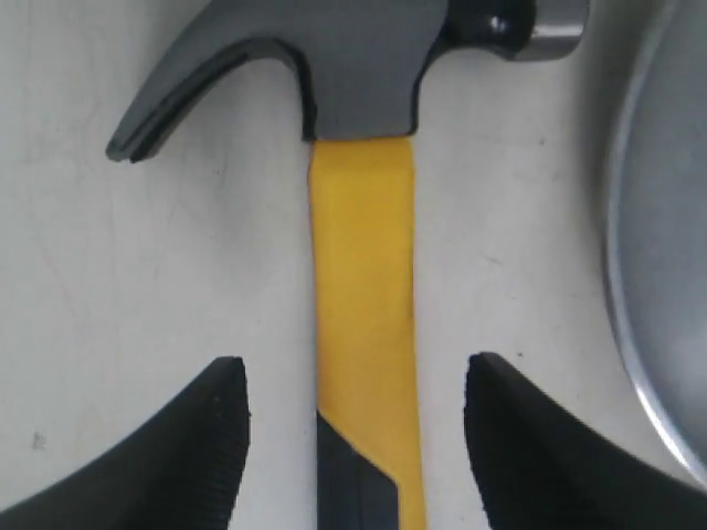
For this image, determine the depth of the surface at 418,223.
The camera is 6 inches from the surface at 418,223.
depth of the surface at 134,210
The camera is 5 inches from the surface at 134,210.
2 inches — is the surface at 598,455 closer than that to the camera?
no
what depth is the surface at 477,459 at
It's about 4 inches away.
